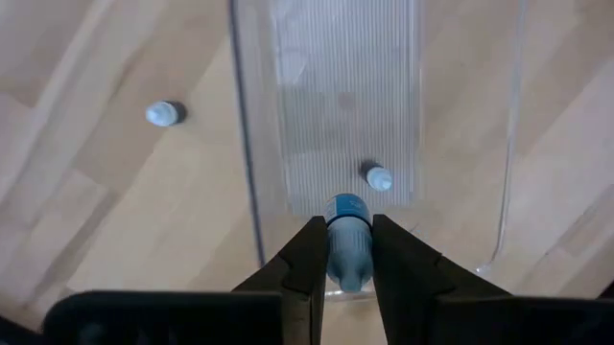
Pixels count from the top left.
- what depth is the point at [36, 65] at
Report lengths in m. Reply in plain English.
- The z-distance from the camera to the point at [36, 65] is 0.24 meters.
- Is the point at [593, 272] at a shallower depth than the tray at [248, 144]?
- No.
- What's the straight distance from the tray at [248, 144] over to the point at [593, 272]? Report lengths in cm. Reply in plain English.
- The actual distance between the tray at [248, 144] and the point at [593, 272] is close to 40 centimeters.
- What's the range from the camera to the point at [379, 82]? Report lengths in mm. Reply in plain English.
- Along the camera's viewing axis, the point at [379, 82] is 273 millimeters out.
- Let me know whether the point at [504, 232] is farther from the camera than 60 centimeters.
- No.
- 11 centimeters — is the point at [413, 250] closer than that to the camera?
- Yes.
